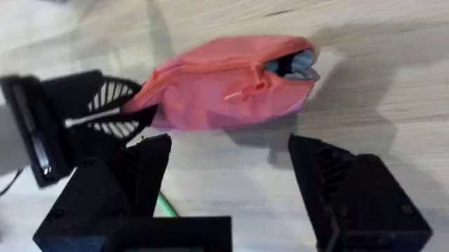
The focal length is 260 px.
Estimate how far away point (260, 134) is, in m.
0.321
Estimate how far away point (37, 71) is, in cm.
45.0
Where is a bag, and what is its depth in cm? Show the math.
Location: (218, 87)
Opposite edges: (141, 88), (318, 75)
Size in the image = √((318 - 141)² + (88 - 75)²) = 177 px
Physical size ≈ 18.7 cm
Depth = focal length × physical size / size in the image = 260 × 18.7 / 177 = 27.5 cm
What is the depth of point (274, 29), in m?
0.294
